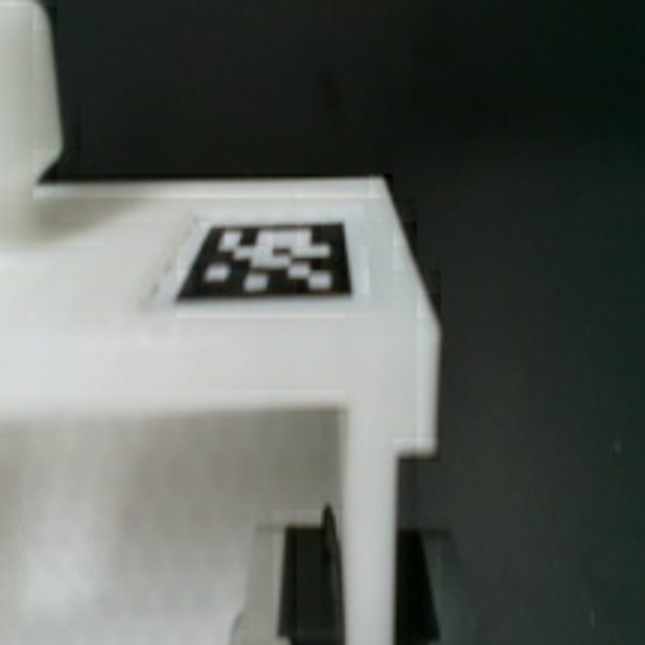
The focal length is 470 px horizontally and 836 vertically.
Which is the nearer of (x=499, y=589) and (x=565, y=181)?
(x=565, y=181)

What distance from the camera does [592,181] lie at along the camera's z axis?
0.099 meters

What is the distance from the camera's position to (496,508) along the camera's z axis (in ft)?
0.378

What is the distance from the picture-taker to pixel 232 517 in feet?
0.264

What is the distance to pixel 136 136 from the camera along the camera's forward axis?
9.8 centimetres

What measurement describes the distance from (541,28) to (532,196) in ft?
0.062

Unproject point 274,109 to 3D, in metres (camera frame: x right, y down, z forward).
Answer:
(-0.010, -0.025, 0.097)

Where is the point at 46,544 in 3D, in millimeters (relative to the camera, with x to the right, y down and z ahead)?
(-46, 21, 81)

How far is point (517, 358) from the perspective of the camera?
0.353 ft

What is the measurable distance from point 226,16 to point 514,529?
94 mm

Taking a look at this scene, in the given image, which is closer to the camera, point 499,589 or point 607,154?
point 607,154

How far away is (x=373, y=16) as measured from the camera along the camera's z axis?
93 mm

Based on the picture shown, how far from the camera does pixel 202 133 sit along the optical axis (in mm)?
98

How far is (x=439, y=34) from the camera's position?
0.094 m

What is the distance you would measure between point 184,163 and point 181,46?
13 millimetres

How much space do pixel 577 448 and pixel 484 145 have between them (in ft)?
0.157

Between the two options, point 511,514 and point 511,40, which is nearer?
point 511,40

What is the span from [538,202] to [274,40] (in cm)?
5.8

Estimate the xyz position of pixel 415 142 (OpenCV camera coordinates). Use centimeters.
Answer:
(1.9, -2.1, 9.8)

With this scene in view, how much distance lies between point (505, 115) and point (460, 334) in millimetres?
28

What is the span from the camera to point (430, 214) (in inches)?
3.98
